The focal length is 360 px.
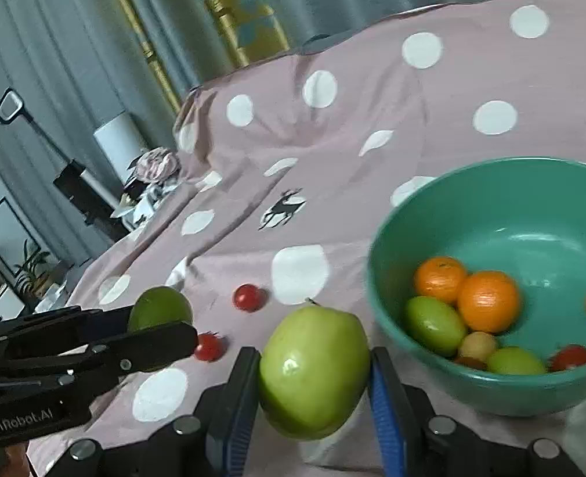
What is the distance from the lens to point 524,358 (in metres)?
0.164

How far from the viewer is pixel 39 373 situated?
0.112 meters

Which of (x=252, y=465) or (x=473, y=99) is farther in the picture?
(x=473, y=99)

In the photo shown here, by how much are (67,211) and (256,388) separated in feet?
7.363

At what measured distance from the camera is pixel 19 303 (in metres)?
1.690

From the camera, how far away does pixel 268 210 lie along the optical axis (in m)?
0.544

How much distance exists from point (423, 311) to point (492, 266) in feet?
0.292

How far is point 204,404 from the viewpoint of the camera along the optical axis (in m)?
0.086

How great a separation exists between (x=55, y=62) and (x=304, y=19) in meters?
1.209

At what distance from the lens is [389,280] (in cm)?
24.2

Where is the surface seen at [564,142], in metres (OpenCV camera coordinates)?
(0.349, -0.136, 0.352)

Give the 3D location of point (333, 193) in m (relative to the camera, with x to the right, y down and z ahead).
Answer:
(0.057, -0.063, 0.495)

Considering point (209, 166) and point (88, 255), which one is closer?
point (209, 166)

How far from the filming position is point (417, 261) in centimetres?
27.2

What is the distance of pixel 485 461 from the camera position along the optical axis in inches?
2.18

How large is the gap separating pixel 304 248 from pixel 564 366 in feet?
0.866

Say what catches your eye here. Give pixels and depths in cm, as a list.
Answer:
- white lamp (119,139): 121.2 cm
- bowl (518,168): 24.6 cm
- light green apple (314,372): 9.4 cm

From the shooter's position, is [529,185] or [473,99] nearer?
[529,185]
